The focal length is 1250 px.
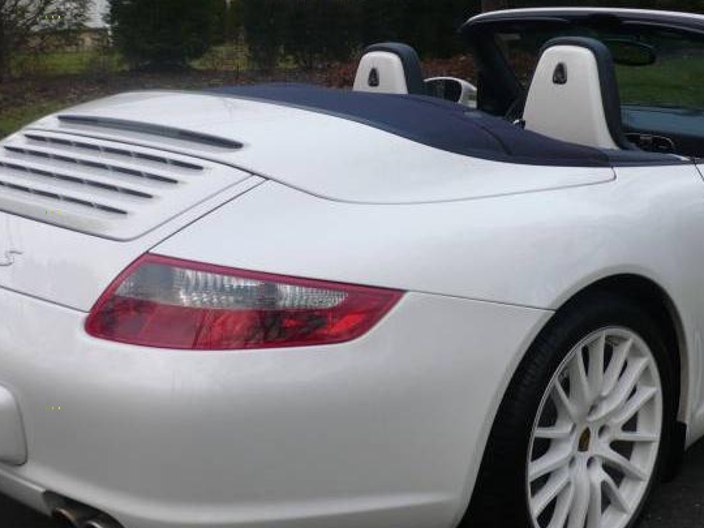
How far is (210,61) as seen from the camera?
55.5 feet

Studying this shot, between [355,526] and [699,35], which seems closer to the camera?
[355,526]

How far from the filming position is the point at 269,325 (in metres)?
2.53

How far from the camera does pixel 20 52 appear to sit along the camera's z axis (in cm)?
1535

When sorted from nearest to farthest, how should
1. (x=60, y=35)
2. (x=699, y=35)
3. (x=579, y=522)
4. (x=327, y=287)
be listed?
(x=327, y=287) < (x=579, y=522) < (x=699, y=35) < (x=60, y=35)

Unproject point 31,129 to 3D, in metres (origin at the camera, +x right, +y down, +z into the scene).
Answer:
(-0.90, -0.38, 3.59)

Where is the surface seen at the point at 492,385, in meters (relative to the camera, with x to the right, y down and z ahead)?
(0.31, 0.27, 2.74)

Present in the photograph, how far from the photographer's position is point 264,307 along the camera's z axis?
2.54m

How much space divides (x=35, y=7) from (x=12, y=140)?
12.6 m

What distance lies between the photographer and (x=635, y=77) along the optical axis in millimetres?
4389

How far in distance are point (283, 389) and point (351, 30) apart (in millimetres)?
14833

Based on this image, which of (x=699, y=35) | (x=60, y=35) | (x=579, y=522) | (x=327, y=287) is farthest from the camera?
(x=60, y=35)

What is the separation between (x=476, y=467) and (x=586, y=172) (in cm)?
89

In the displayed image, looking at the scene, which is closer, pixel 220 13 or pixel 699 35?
pixel 699 35

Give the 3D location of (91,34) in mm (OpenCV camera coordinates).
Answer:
(-3284, -2912, 16103)

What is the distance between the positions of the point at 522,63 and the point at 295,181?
73.8 inches

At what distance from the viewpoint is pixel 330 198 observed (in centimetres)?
281

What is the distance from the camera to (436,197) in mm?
2889

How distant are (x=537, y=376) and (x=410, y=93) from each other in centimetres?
157

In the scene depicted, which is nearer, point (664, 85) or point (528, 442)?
point (528, 442)

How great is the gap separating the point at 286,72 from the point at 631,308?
1402 centimetres

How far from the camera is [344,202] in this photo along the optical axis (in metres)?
2.80

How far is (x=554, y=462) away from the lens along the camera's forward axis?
2968mm
